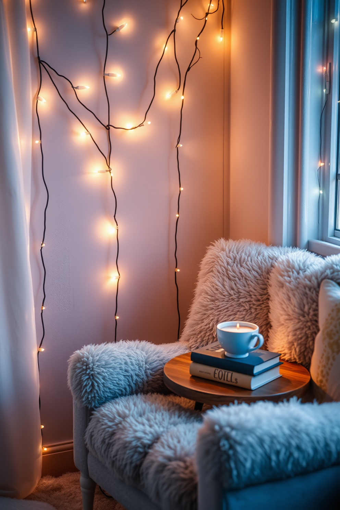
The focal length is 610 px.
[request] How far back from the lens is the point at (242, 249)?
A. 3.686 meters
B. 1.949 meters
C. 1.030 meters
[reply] B.
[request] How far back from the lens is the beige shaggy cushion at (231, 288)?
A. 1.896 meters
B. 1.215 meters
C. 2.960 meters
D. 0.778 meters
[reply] A.
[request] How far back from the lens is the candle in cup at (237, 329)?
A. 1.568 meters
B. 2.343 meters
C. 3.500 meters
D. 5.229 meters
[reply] A.
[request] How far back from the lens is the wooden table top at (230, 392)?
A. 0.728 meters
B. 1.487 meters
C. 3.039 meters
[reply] B.
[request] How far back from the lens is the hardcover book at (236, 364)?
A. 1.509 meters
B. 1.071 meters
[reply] A.
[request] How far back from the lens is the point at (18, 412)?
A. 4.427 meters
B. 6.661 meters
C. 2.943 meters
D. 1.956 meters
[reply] D.
